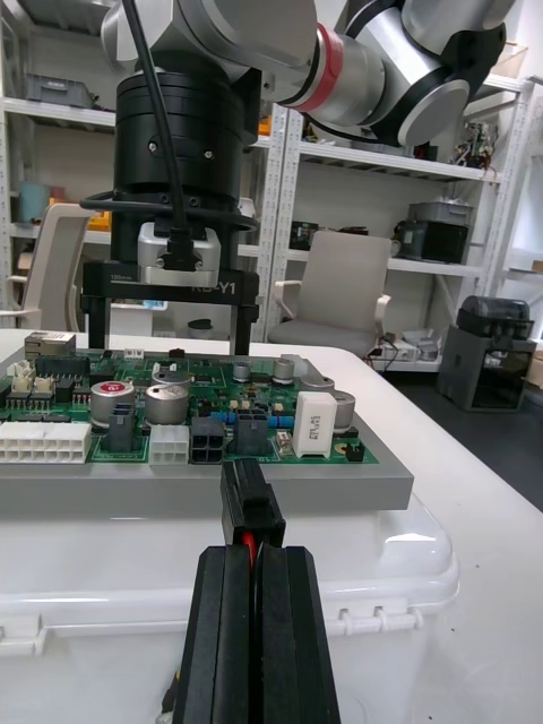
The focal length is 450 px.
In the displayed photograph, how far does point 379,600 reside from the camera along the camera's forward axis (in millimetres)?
184

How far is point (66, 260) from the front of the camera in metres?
1.330

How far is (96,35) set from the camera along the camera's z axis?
233.2cm

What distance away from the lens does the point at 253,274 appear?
299 millimetres

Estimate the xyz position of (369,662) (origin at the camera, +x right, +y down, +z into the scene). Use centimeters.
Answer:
(4.7, 13.9, 20.1)

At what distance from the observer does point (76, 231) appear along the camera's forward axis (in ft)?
4.354

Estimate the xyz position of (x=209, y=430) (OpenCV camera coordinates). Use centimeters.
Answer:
(-2.2, 2.6, 16.5)

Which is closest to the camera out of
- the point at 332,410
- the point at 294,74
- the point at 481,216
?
the point at 332,410

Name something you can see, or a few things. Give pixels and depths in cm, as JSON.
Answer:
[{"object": "black header", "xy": [210, 438], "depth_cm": 16.7}, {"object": "plug", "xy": [249, 502], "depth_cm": 10.8}, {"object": "board", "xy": [214, 390], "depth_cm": 23.6}]

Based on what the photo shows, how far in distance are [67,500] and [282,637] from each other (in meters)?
0.098

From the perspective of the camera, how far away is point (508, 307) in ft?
9.177

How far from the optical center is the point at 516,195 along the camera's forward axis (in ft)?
9.045

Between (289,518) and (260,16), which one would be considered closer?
(289,518)

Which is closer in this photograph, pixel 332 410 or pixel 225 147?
pixel 332 410

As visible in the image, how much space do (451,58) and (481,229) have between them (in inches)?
111.73

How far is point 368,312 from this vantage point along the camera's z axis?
2.071 m

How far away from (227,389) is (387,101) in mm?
323

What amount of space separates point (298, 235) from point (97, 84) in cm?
135.9
